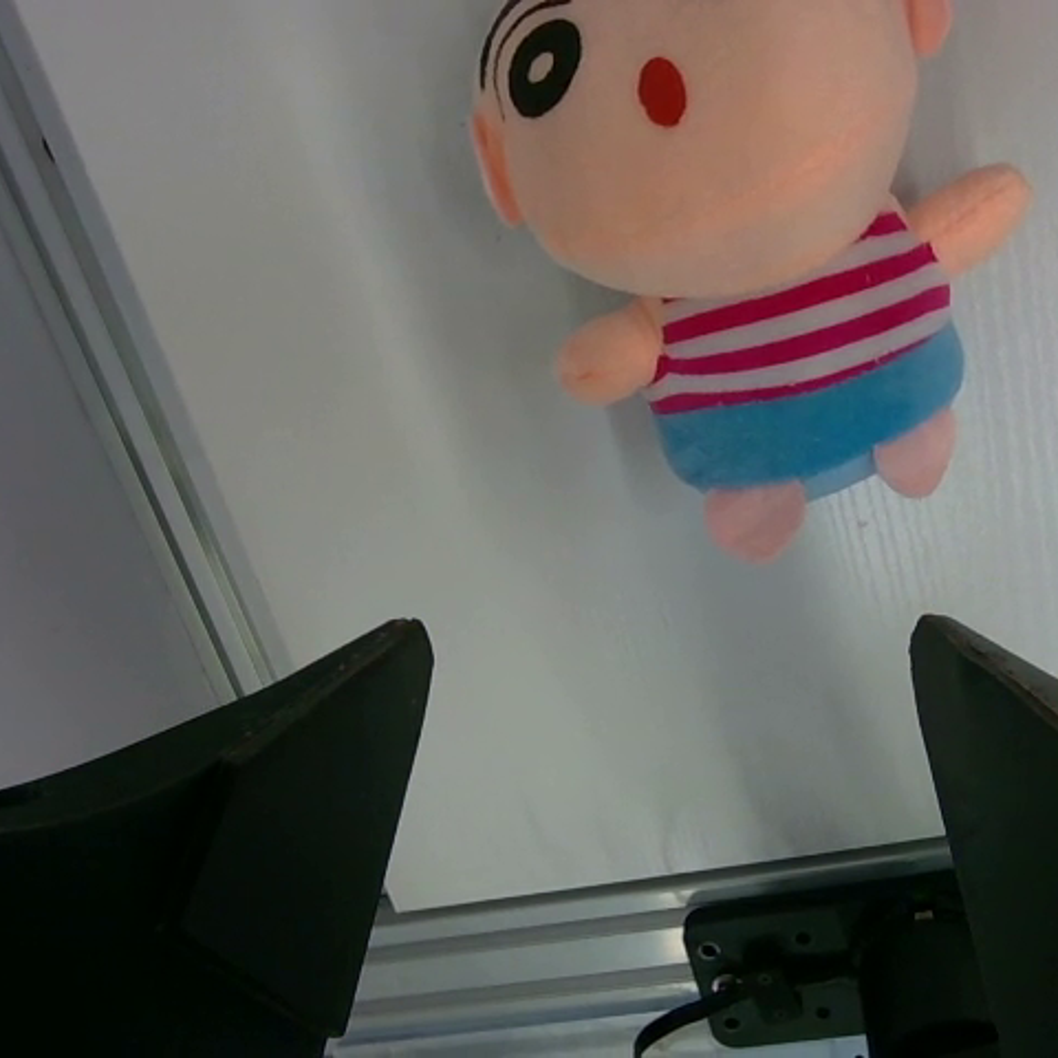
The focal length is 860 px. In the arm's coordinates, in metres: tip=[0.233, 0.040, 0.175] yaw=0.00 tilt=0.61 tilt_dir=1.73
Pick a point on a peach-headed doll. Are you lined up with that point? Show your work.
Peach-headed doll: at (697, 153)
Where the gripper would land, going straight down: (712, 500)
Error right in the picture ≈ -0.001 m
Error up in the picture ≈ 0.088 m
Picture right, in the arm's axes = (cos(yaw), sin(yaw)) = (cos(0.00), sin(0.00)) = (1.000, 0.000)
Picture up, in the arm's axes = (-sin(yaw), cos(yaw)) = (0.000, 1.000)
Move = error right · picture right + error up · picture up = -0.001 · (1.000, 0.000) + 0.088 · (0.000, 1.000) = (-0.001, 0.088) m
Target = tip + move = (0.233, 0.040) + (-0.001, 0.088) = (0.232, 0.128) m
Length of the move = √((-0.001)² + 0.088²) = 0.088 m
Lined up (within 0.02 m)? 0.088 ≥ 0.02, so no
